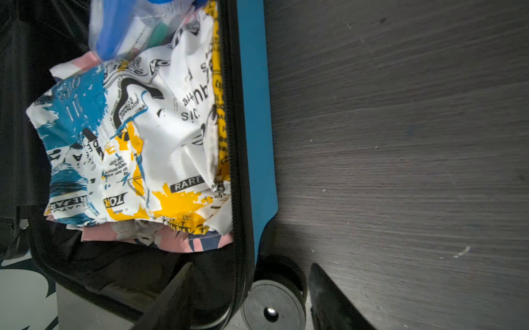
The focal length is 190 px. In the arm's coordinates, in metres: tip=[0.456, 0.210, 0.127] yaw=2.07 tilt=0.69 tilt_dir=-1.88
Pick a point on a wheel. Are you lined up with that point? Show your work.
Wheel: at (272, 311)
Where the gripper would land, going straight down: (304, 219)
Gap right in the picture ≈ -0.019 m
Gap up in the picture ≈ -0.069 m
Picture right, in the arm's axes = (cos(yaw), sin(yaw)) = (cos(2.07), sin(2.07)) = (-0.479, 0.878)
Picture up, in the arm's axes = (-sin(yaw), cos(yaw)) = (-0.878, -0.479)
Move = gap right × picture right + gap up × picture up = -0.019 × (-0.479, 0.878) + (-0.069) × (-0.878, -0.479) = (0.070, 0.016) m
Target = tip + move = (0.456, 0.210) + (0.070, 0.016) = (0.526, 0.226) m
Length of the move = √(0.070² + 0.016²) = 0.072 m
Lined up (within 0.02 m)? 0.072 ≥ 0.02, so no
